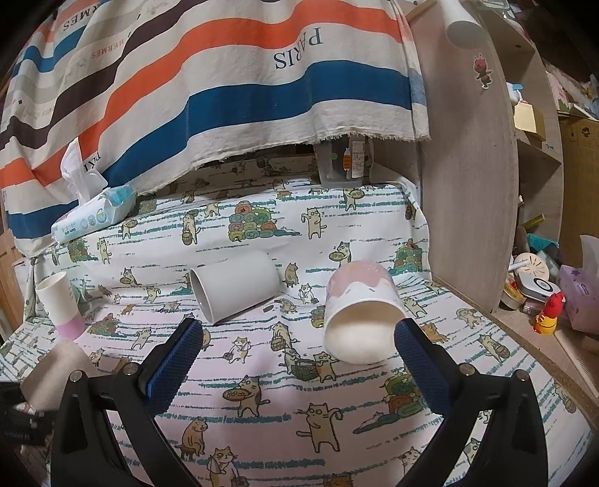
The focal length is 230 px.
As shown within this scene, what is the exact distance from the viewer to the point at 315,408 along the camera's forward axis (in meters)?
0.165

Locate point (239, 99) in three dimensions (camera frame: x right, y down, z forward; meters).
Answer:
(-0.087, -0.220, 0.270)

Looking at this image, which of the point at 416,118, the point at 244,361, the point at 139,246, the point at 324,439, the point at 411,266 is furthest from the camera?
the point at 411,266

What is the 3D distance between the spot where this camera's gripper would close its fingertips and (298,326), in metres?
0.164

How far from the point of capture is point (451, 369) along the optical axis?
6.2 cm

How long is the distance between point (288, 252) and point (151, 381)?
31.8 centimetres

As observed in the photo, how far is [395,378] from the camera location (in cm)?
18.4

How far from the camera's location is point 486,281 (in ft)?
0.787

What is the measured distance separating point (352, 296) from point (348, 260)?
0.650 ft

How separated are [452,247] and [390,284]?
0.608 ft

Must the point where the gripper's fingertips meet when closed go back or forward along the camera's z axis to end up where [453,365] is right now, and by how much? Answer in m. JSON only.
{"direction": "back", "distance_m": 0.066}

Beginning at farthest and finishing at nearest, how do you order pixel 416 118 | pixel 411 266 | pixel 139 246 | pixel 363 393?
pixel 411 266, pixel 139 246, pixel 416 118, pixel 363 393

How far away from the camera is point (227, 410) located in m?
0.162

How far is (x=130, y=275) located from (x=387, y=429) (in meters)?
0.438

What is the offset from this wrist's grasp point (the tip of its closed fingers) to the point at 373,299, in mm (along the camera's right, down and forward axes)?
(60, 2, 54)

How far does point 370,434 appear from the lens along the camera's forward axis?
13.3cm

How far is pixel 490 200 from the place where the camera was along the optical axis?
0.718 feet

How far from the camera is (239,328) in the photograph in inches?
11.08

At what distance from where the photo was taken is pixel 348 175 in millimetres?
345

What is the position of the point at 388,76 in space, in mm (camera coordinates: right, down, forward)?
(132, -263, 249)

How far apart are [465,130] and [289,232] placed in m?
0.318

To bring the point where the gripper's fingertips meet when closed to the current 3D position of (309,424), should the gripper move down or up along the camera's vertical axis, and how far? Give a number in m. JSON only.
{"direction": "down", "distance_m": 0.101}

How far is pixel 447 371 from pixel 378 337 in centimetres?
17.3

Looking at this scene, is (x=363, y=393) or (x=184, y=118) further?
(x=184, y=118)

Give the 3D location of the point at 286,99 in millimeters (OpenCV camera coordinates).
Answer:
(-21, -248, 312)

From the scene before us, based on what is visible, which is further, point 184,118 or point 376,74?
point 184,118

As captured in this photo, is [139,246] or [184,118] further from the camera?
[139,246]
